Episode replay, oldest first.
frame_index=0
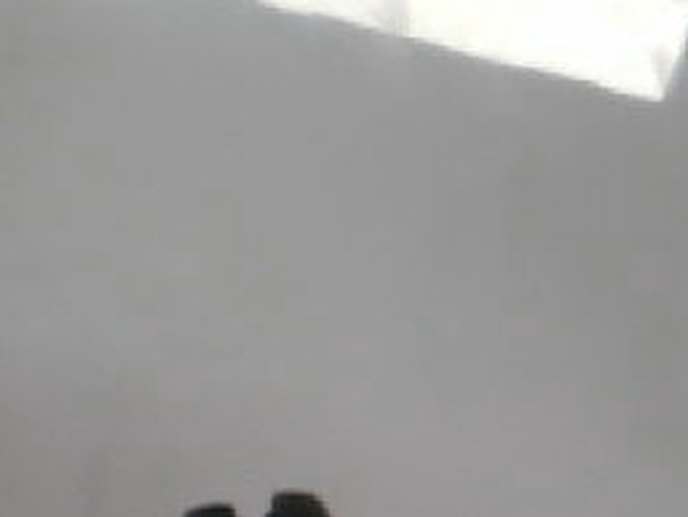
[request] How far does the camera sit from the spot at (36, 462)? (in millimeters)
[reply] 192 mm
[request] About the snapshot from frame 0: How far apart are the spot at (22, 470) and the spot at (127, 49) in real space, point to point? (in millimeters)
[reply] 67 mm
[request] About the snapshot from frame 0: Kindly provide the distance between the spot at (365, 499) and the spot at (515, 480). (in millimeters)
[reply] 25 mm
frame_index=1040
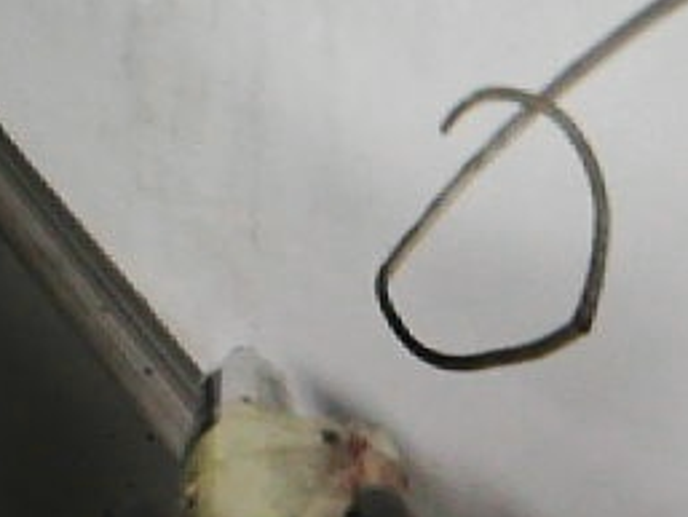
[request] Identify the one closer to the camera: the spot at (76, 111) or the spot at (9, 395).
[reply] the spot at (76, 111)
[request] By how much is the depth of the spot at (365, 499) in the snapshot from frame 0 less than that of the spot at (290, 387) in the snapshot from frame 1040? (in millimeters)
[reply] 64 mm
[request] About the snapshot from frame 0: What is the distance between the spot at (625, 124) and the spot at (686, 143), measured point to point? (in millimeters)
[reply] 11 mm
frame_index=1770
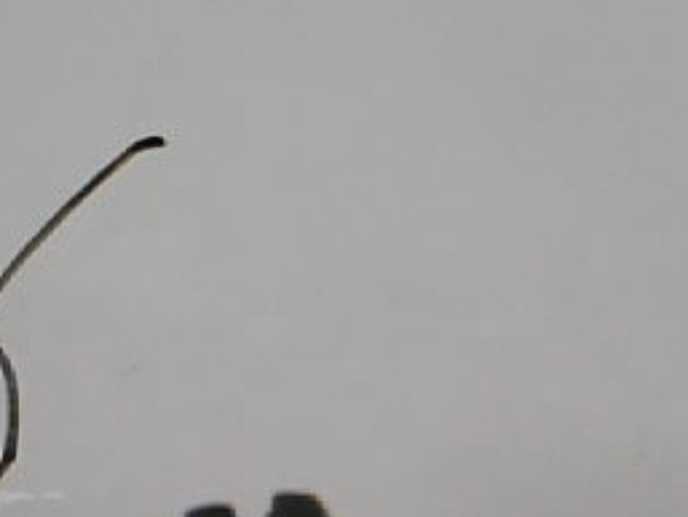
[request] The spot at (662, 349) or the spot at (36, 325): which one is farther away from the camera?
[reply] the spot at (36, 325)
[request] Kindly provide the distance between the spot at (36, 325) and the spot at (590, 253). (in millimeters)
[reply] 135 mm
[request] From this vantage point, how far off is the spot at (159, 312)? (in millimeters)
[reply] 307 mm
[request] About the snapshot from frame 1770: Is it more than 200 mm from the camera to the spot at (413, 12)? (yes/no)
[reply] yes
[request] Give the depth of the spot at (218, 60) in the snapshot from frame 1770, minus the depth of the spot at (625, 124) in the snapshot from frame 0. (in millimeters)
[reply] 101 mm
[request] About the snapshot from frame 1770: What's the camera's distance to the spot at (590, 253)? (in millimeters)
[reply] 274 mm
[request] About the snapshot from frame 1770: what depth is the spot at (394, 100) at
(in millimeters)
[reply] 303 mm
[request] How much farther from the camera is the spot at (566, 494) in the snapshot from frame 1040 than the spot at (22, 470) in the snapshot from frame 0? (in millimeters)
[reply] 33 mm
